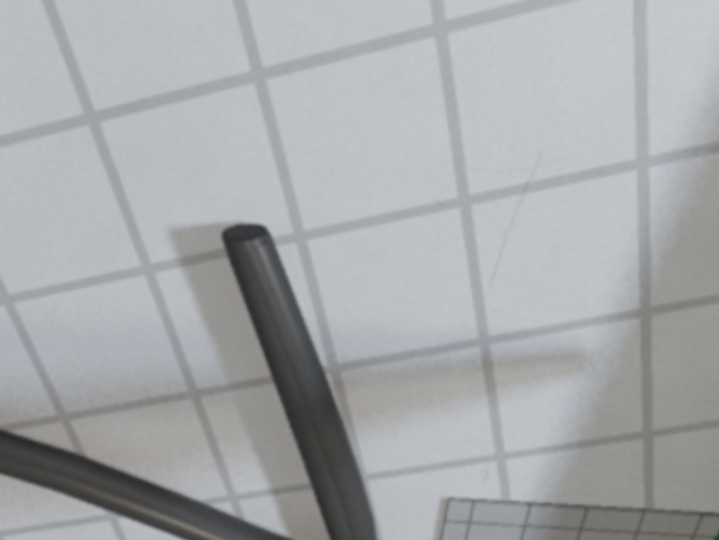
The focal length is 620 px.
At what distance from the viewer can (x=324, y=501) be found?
0.323ft

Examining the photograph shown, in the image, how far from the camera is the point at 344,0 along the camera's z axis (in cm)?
7.3

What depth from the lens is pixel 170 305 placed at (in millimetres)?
89

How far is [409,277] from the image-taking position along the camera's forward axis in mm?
90

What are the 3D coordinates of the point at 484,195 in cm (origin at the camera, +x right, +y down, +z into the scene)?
(1.6, -1.0, 8.5)

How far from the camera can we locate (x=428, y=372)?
0.10 m

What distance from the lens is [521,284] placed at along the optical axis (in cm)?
9.2

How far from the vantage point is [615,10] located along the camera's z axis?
76mm

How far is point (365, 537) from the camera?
10.2 cm

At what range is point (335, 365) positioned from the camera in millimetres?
96
